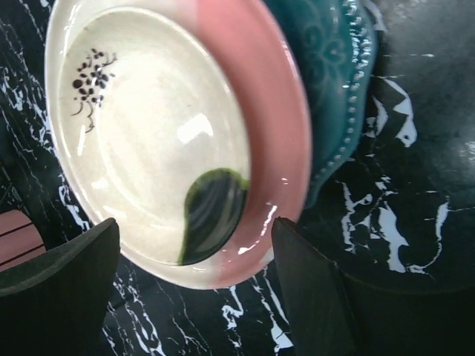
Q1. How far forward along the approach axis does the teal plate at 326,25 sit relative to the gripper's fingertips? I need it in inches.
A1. 2.3 inches.

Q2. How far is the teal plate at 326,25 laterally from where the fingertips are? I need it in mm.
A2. 57 millimeters right.

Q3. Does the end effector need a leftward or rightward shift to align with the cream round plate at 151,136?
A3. Left.

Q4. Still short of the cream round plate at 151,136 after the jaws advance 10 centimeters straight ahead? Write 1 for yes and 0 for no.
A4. 0

